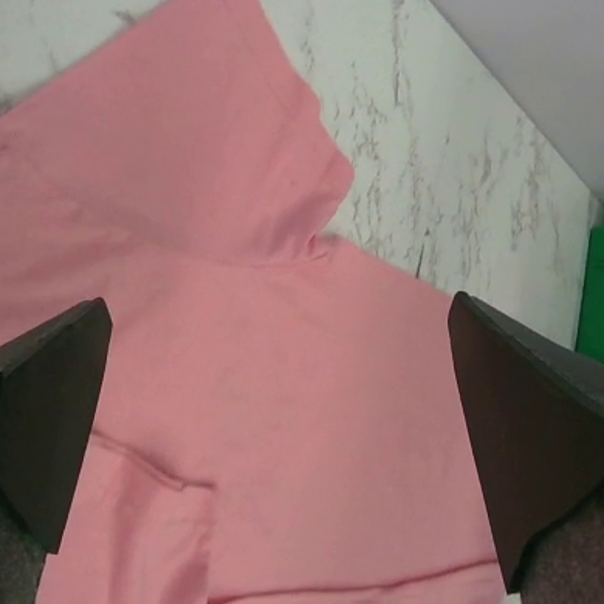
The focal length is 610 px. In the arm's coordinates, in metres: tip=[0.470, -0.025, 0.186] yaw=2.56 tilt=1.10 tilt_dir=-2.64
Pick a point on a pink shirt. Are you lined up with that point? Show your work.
Pink shirt: pixel (279, 457)
Spot straight below the gripper: (22, 285)
Offset right in the picture ≈ 0.164 m
Offset up in the picture ≈ -0.117 m
Picture right, in the arm's axes = (cos(yaw), sin(yaw)) = (cos(2.56), sin(2.56)) = (-0.836, 0.549)
Picture up, in the arm's axes = (-sin(yaw), cos(yaw)) = (-0.549, -0.836)
Move = offset right × picture right + offset up × picture up = 0.164 × (-0.836, 0.549) + (-0.117) × (-0.549, -0.836) = (-0.073, 0.188) m
Goal = tip + move = (0.470, -0.025) + (-0.073, 0.188) = (0.397, 0.163) m
Length of the move = √((-0.073)² + 0.188²) = 0.202 m
Lined up (within 0.02 m)? 0.202 ≥ 0.02, so no
